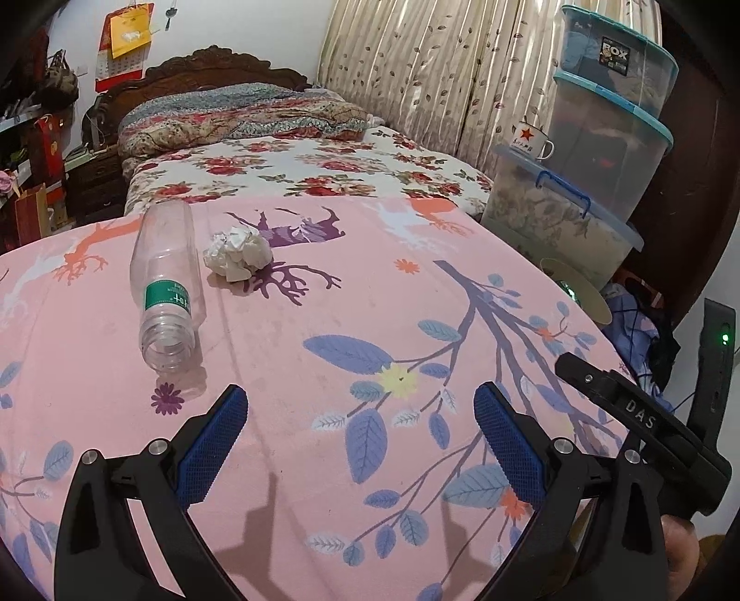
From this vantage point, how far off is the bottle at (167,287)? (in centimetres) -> I'd estimate 16.7 centimetres.
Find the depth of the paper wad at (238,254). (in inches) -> Close to 9.4 inches.
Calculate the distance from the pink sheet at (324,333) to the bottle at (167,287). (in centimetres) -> It comes to 13.4 centimetres.
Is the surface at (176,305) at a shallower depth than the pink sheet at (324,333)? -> Yes
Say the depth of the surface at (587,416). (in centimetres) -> Its depth is about 22.6 centimetres.
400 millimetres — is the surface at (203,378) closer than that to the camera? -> Yes
